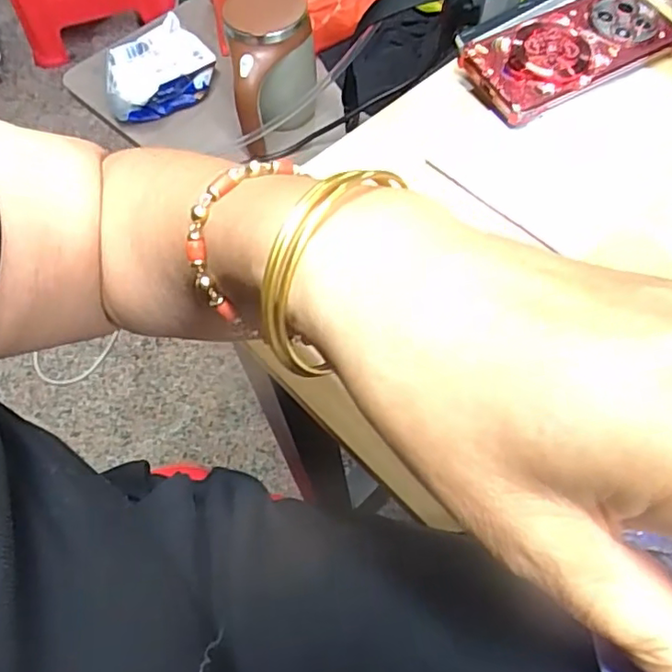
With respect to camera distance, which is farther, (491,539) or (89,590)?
(89,590)

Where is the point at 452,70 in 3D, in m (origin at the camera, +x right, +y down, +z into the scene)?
(0.092, -0.210, 0.457)

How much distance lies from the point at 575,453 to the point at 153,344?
116.6 cm

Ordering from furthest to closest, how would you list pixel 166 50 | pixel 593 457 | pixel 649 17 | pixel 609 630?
pixel 166 50 > pixel 649 17 > pixel 609 630 > pixel 593 457

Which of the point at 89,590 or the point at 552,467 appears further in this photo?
the point at 89,590

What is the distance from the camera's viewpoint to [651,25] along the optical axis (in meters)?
0.441

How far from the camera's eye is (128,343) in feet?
3.929

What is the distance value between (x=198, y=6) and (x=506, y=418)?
0.915 metres

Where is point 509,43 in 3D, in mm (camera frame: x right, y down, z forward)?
(130, -219, 433)

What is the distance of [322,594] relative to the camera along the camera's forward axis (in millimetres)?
234

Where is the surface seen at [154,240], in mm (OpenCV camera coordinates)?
(-67, -36, 222)

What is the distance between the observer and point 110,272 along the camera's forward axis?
0.802ft

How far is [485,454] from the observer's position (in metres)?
0.110

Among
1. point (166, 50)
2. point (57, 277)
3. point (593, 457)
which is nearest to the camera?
point (593, 457)

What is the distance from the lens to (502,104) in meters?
0.417

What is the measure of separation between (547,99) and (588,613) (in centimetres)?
39.0

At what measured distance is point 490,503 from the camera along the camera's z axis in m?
0.114

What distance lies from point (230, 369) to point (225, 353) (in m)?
0.032

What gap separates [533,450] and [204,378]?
108.7 centimetres

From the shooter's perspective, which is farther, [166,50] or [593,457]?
[166,50]

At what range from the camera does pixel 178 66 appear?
2.298ft

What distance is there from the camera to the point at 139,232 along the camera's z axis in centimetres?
22.9
